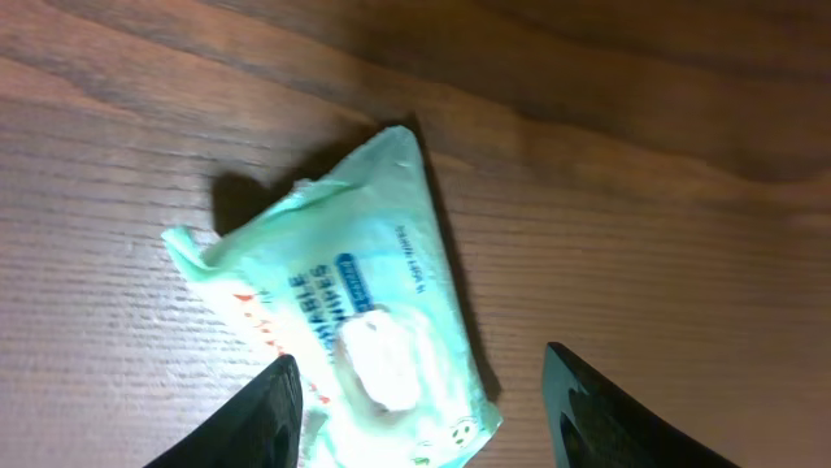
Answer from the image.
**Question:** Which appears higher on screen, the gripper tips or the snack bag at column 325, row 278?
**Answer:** the snack bag at column 325, row 278

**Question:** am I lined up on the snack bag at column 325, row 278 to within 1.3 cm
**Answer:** no

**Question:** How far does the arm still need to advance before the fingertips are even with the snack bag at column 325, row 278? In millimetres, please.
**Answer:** 22

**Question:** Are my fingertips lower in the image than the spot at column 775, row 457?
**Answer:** no

